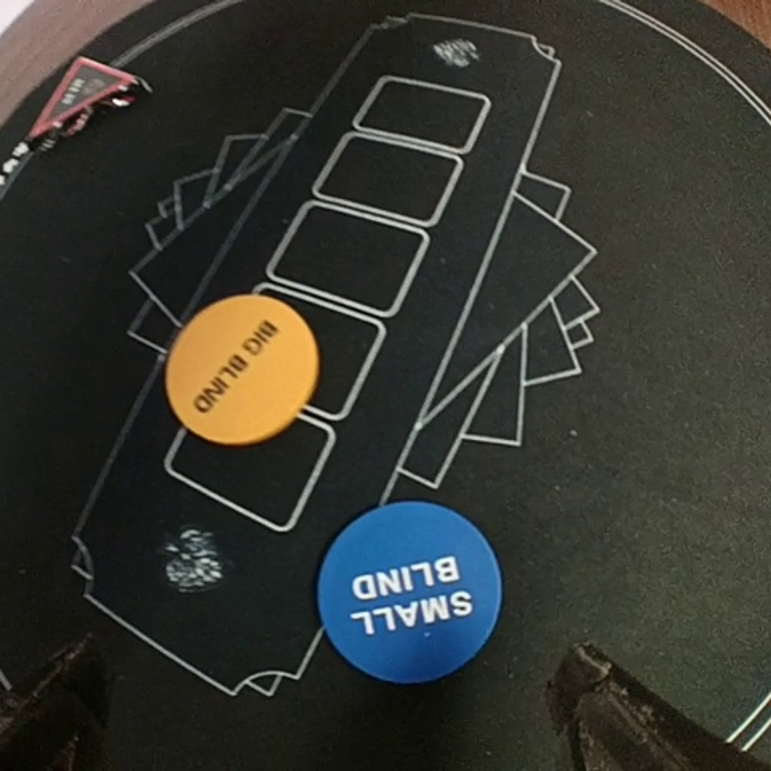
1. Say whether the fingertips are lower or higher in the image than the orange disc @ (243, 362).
lower
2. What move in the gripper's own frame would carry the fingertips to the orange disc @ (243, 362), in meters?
left: 0.027 m; up: 0.030 m; forward: 0.092 m
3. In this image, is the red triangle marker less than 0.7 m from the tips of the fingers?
yes
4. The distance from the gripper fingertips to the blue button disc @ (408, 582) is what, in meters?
0.047 m
